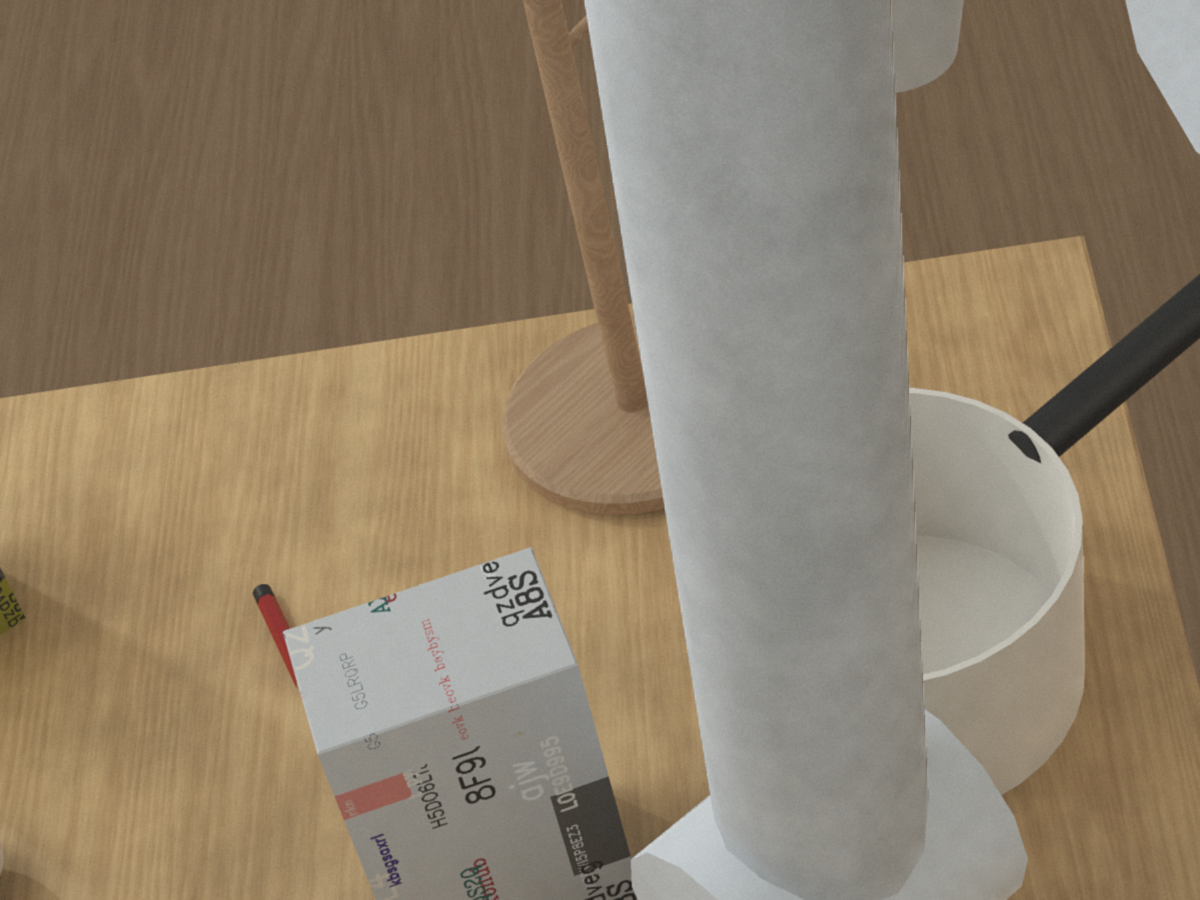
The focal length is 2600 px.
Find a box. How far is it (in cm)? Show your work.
Location: (463, 741)
Opposite edges: (334, 794), (592, 721)
Apparent span = √((592 − 334)² + (794 − 721)²) = 268 px
Real span ≈ 10.3 cm
Distance from the camera = focal length × real span / apparent span = 2600 × 10.3 / 268 = 99.9 cm
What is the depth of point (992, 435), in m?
1.139
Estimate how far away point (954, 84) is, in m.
2.470
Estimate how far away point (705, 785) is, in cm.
113.3
